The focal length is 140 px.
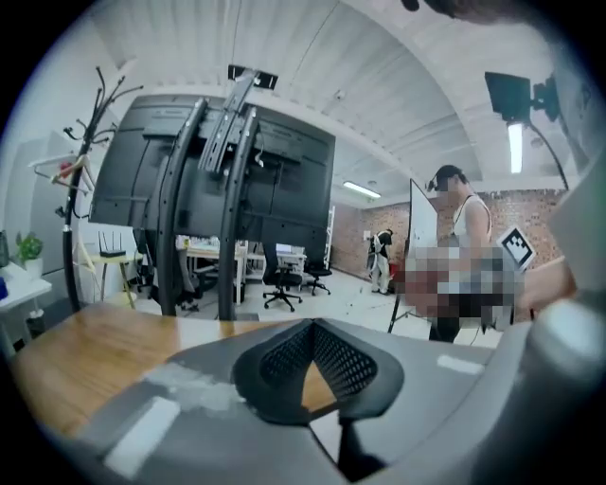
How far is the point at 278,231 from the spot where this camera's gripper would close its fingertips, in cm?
49.6

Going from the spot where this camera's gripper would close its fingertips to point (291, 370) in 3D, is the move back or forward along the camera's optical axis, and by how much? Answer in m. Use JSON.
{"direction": "back", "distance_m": 0.039}

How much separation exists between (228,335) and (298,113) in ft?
7.774

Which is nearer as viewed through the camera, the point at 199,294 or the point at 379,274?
the point at 199,294

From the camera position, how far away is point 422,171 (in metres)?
2.430

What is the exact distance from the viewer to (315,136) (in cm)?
65.6

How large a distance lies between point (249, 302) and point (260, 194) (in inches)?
75.91

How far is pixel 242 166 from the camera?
410 mm

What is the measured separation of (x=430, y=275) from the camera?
0.187 meters

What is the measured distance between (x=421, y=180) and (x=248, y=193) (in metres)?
3.952

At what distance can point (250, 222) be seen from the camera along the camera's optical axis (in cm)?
54.0

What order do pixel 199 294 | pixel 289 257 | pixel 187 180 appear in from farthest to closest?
pixel 289 257 → pixel 199 294 → pixel 187 180

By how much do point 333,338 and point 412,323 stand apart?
253.6 cm

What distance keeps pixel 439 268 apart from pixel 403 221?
152.95 inches

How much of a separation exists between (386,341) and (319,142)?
33.71 inches

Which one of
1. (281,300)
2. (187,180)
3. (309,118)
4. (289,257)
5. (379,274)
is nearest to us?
(187,180)

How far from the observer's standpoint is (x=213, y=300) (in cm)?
182.6

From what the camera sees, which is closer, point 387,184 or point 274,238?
point 274,238

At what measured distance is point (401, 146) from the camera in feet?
6.340

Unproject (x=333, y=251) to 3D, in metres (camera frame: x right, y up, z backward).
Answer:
(1.038, -0.186, -5.567)

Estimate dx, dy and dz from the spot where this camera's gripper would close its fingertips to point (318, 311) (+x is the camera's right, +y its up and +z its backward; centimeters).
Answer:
(16.4, -93.4, -197.4)

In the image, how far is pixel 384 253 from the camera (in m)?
3.050

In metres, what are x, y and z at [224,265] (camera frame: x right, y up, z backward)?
(-0.257, -0.059, -0.409)

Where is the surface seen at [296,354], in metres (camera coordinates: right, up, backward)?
(-0.007, -0.068, -0.078)

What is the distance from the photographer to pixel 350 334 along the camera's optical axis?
7.5 cm

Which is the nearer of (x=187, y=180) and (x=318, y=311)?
(x=187, y=180)

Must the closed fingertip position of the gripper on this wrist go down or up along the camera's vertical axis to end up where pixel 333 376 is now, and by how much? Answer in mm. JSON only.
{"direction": "down", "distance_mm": 28}
